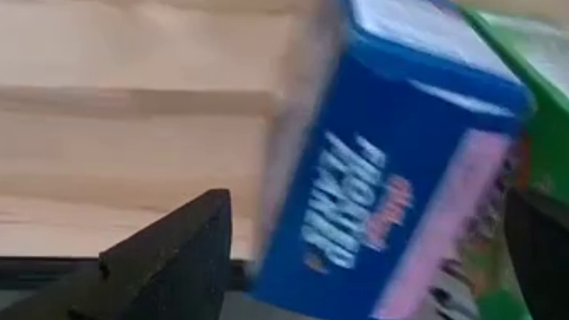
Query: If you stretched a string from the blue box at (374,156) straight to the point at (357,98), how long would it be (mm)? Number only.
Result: 14
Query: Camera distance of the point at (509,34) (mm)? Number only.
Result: 183
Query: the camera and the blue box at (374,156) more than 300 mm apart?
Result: no
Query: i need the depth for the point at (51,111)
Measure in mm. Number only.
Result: 254
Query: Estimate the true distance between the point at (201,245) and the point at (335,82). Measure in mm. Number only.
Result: 46
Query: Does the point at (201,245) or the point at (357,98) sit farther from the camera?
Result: point at (357,98)
